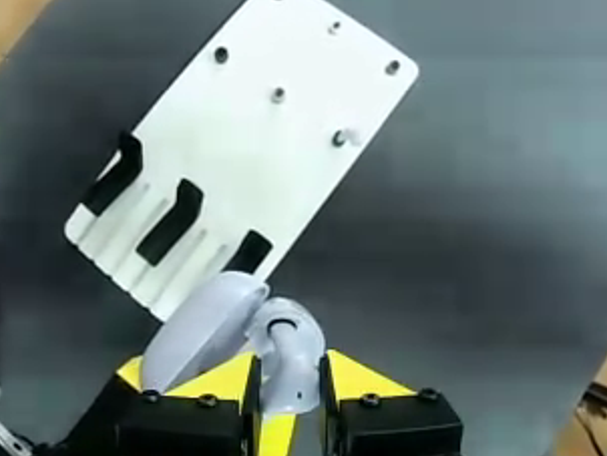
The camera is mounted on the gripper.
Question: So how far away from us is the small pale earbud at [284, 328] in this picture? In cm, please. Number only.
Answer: 11

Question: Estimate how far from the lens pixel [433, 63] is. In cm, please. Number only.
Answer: 35

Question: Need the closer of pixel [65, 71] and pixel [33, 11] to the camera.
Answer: pixel [65, 71]

